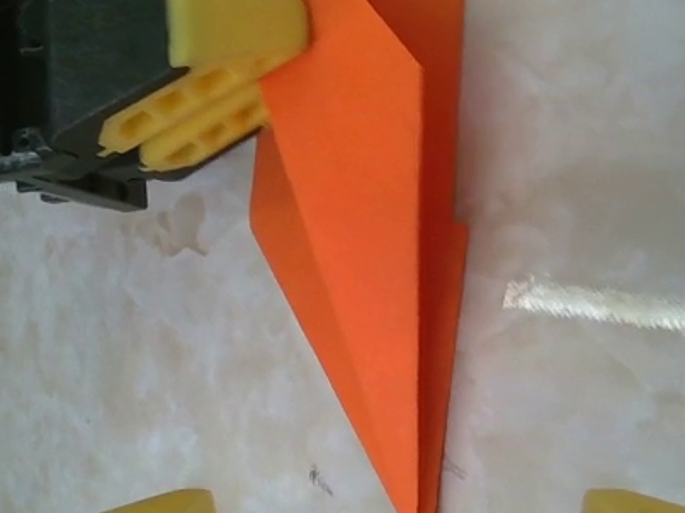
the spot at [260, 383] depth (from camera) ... 24.4 centimeters
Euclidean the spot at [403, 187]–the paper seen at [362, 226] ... 1.5 centimeters
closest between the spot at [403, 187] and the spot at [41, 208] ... The spot at [403, 187]
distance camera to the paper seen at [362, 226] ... 16.9 centimeters
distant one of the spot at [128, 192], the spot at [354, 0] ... The spot at [128, 192]
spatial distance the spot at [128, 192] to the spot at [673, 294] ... 15.7 centimeters
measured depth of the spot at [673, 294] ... 13.9 centimeters
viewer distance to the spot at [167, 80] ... 14.9 centimeters
